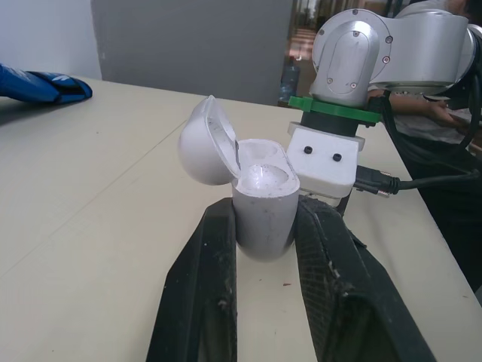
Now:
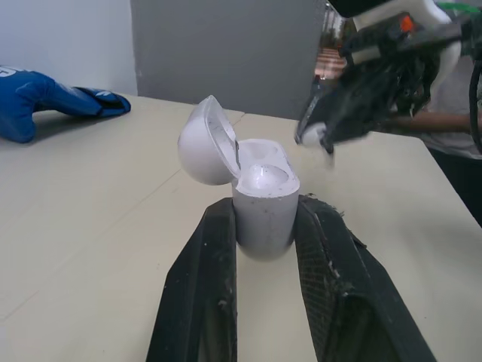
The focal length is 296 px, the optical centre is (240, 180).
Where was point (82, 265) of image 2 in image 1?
[37, 266]
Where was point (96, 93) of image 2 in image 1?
[53, 78]
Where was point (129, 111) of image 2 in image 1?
[90, 97]
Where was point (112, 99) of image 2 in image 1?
[71, 84]
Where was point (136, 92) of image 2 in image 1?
[100, 76]
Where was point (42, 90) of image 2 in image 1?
out of view
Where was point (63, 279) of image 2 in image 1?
[16, 283]
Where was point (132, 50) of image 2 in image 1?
[93, 31]
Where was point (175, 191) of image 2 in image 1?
[140, 182]
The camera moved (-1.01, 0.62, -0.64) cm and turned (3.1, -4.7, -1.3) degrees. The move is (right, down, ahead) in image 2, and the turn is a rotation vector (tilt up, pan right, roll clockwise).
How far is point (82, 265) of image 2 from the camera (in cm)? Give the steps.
Same point in image 1: (37, 266)
Lens distortion: small
Without the rotation = (37, 266) rotated by (-3.1, 4.7, 1.3) degrees = (66, 275)
Disparity in x = 66 - 82 = -16 px
Pixels from centre = 66 - 240 = -174 px
Depth = (focal length * move right - pixels from centre * move ahead) / disparity = (296 * (-1.01) - (-174) * (-0.64)) / (-16) = (-298.96 - 111.36) / (-16) = -410.32 / (-16) = 25.6 cm
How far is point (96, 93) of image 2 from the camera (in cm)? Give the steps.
Same point in image 1: (53, 78)
Lens distortion: small
Without the rotation = (53, 78) rotated by (-3.1, 4.7, 1.3) degrees = (90, 96)
Disparity in x = 90 - 96 = -6 px, too small to triangulate
Depth by eye ~ 51.6 cm
